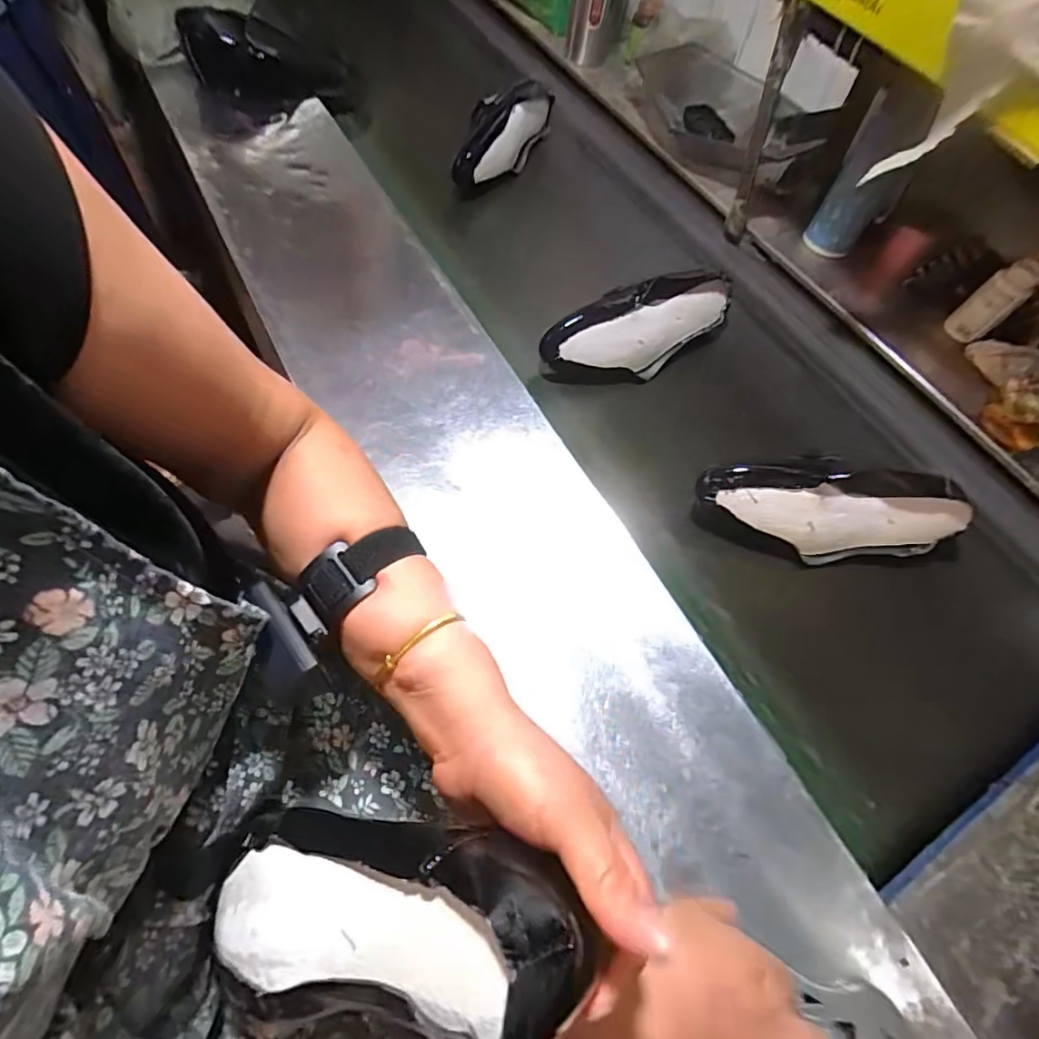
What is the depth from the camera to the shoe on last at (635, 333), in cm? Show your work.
Edge pixels: (549, 379), (724, 277)
Physical size parallel to the image plane ≈ 25.4 cm
Size in pixels = √((724 - 549)² + (379 - 277)²) = 203 px
Focal length ≈ 540 px
Distance from the camera = focal length · physical size / size in pixels = 540 · 25.4 / 203 = 67.6 cm
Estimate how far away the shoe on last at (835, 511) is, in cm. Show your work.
Edge pixels: (697, 504), (971, 504)
Physical size parallel to the image plane ≈ 27.8 cm
Size in pixels = 971 - 697 = 274 px
Distance from the camera = focal length · physical size / size in pixels = 540 · 27.8 / 274 = 54.8 cm
